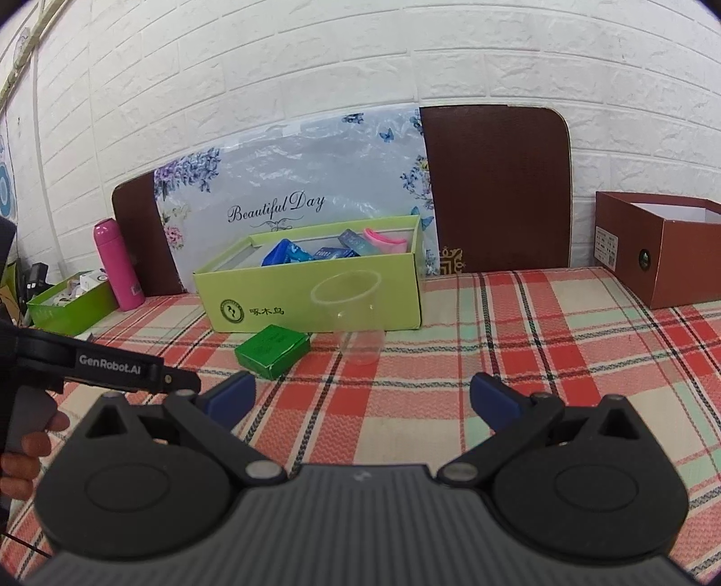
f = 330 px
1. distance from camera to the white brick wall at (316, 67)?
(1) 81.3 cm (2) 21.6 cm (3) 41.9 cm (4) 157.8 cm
(3) 41.9 cm
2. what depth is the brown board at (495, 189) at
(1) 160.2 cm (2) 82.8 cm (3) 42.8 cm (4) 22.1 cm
(3) 42.8 cm
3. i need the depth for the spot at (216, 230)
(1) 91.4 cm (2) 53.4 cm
(2) 53.4 cm
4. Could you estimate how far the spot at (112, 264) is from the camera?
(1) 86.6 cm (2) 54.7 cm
(2) 54.7 cm
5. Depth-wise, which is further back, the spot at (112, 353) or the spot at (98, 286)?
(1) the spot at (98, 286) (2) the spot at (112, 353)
(1) the spot at (98, 286)
